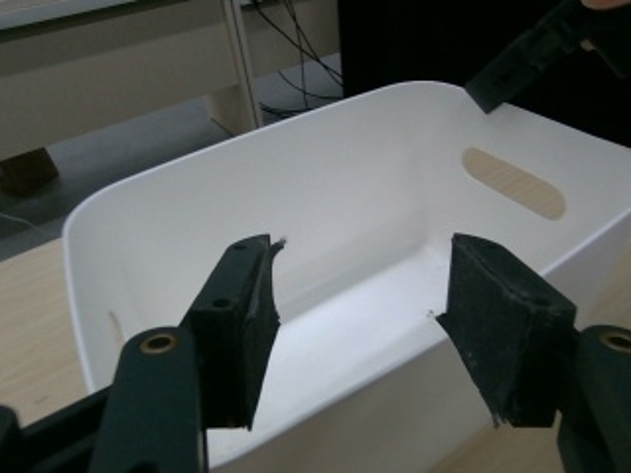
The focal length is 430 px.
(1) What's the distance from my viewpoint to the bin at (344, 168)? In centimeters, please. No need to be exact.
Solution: About 33 cm from the camera.
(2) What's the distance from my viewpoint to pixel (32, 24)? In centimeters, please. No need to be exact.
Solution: About 128 cm from the camera.
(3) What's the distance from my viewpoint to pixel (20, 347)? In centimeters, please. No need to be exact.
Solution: About 36 cm from the camera.
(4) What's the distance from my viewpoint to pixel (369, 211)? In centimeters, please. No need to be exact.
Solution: About 36 cm from the camera.
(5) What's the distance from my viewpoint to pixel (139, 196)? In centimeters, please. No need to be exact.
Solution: About 27 cm from the camera.
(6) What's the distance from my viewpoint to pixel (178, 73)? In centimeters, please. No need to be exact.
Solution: About 154 cm from the camera.
